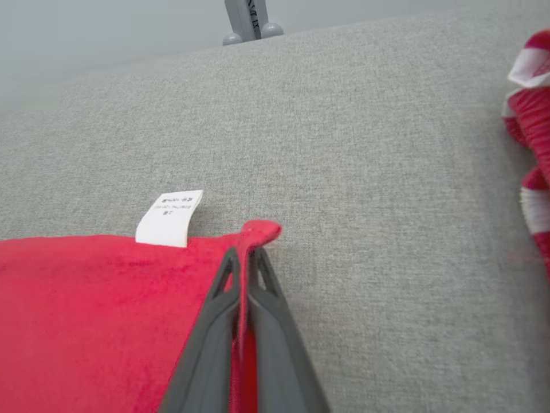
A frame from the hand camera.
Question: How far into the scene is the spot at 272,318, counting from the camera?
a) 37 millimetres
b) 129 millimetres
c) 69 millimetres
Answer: c

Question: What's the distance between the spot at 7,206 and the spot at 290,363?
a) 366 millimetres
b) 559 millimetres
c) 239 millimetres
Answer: c

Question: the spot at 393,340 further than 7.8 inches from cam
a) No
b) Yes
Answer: a

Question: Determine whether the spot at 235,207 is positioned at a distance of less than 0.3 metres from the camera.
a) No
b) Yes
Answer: b

